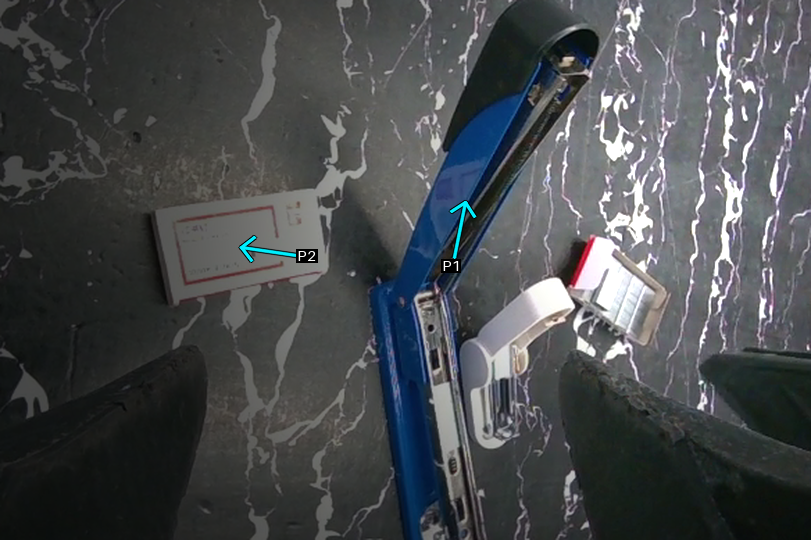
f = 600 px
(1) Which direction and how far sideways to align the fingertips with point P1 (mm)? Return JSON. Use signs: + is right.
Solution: {"right_mm": 31}
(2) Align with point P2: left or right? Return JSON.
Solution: {"result": "left"}
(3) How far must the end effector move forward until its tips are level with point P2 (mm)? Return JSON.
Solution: {"result_mm": 92}
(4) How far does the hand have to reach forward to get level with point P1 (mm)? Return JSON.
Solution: {"result_mm": 87}
